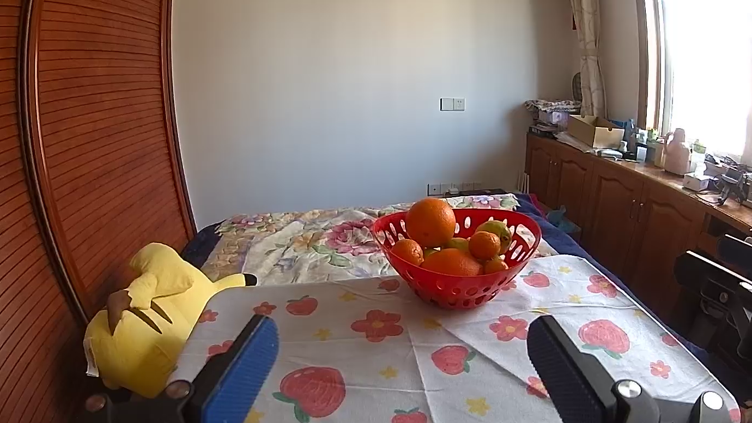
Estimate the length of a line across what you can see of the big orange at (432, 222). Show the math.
Physical span ≈ 7.8 cm
Endpoints: (405, 222), (455, 222)
Span in pixels = 455 − 405 = 50 px
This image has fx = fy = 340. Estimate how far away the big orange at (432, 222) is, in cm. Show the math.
Depth = focal length × physical span / span in pixels = 340 × 7.8 / 50 = 53.0 cm
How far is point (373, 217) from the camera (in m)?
1.436
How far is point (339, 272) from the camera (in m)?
1.053
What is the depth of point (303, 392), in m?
0.322
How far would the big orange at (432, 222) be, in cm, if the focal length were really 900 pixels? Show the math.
Depth = focal length × physical span / span in pixels = 900 × 7.8 / 50 = 140.4 cm
